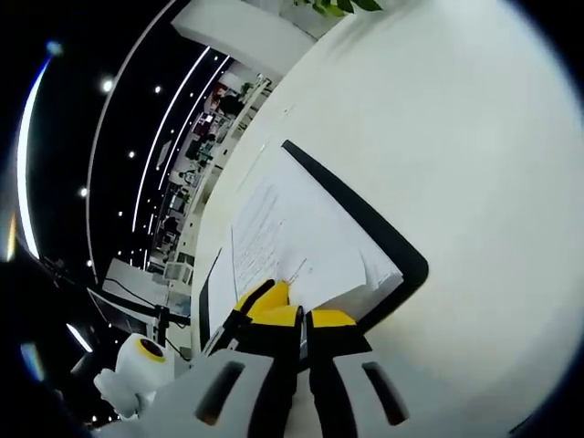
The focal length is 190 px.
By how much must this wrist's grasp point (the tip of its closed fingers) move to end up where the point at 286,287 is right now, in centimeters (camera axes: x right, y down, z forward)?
(-1.5, -0.7, 3.1)

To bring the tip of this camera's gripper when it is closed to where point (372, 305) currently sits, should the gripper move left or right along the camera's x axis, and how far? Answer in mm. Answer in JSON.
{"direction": "right", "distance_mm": 41}

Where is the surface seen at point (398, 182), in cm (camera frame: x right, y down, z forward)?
(7.1, -3.0, 12.3)

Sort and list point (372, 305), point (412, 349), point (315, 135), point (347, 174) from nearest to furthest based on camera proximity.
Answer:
point (412, 349) → point (372, 305) → point (347, 174) → point (315, 135)

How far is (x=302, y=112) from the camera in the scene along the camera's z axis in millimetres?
330

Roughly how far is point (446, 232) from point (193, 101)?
716.4 centimetres

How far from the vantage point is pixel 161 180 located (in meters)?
4.738

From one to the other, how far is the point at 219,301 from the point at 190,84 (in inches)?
258.32

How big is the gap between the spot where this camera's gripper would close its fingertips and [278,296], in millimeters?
32

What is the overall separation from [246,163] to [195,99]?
6.661 meters

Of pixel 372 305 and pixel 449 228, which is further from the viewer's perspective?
pixel 372 305

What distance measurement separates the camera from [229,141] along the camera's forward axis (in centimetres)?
205.6

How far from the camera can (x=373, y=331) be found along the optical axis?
99mm

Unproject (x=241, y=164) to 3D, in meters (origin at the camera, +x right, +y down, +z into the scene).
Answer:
(-0.193, -0.196, 0.598)

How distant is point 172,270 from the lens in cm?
273.4

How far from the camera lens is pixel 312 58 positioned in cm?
52.8

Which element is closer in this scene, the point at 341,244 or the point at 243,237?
the point at 341,244

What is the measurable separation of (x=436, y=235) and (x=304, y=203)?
0.129 m

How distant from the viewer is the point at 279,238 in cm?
20.3

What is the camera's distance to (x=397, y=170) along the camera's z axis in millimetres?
127

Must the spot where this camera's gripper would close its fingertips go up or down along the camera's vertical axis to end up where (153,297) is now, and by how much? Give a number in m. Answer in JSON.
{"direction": "down", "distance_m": 1.617}

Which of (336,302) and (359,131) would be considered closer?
(336,302)

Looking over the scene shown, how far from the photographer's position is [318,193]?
0.183 metres

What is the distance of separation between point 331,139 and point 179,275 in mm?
3504

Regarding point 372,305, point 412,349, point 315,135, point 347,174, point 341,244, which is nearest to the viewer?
point 412,349

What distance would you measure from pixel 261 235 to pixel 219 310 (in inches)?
7.21

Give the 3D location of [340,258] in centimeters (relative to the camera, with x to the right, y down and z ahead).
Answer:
(2.8, 2.4, 12.7)
